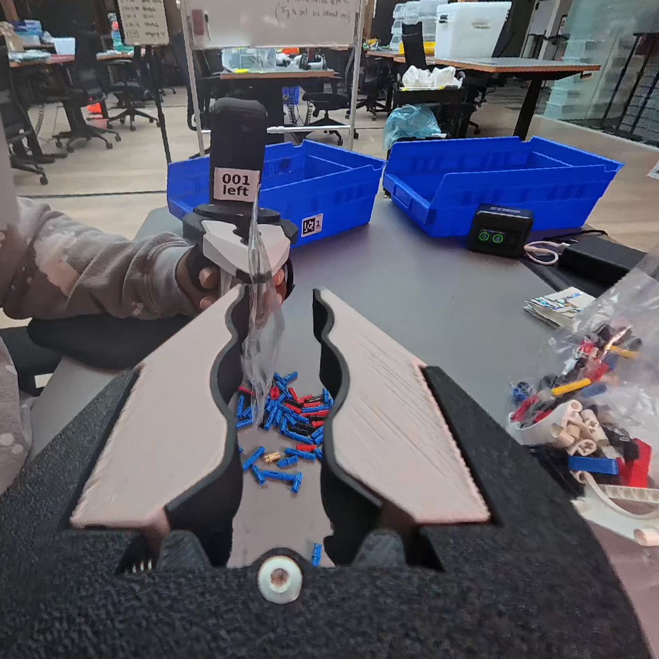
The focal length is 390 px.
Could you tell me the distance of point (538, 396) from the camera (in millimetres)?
324

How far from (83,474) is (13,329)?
57.5cm

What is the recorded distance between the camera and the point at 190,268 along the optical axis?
0.967ft

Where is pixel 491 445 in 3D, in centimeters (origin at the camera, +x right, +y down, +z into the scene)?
(3.0, 2.2, 8.0)

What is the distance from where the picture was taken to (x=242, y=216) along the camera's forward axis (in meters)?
0.308

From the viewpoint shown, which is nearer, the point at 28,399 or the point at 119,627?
the point at 119,627

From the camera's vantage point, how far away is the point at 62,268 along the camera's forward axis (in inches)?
14.37

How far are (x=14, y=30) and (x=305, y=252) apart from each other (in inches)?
211.68

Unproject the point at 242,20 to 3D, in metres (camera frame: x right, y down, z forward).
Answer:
(-0.474, -1.635, 2.011)

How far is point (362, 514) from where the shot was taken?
0.234 ft

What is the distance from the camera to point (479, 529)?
0.066 metres

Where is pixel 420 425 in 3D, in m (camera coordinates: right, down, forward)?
(0.018, 0.019, 0.082)

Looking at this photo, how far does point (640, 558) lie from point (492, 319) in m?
0.297

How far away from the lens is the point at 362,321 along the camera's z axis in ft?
0.377

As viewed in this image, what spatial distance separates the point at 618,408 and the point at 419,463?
0.265m

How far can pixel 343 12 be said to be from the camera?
6.867 ft

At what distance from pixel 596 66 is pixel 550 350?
3512 millimetres

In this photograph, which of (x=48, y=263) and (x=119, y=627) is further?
(x=48, y=263)

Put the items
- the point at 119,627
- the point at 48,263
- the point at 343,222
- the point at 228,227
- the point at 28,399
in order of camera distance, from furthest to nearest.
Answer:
1. the point at 343,222
2. the point at 48,263
3. the point at 28,399
4. the point at 228,227
5. the point at 119,627

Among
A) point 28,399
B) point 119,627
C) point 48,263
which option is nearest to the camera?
point 119,627

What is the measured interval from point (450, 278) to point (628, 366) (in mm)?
281

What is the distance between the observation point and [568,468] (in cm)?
26.1

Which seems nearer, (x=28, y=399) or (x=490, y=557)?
(x=490, y=557)
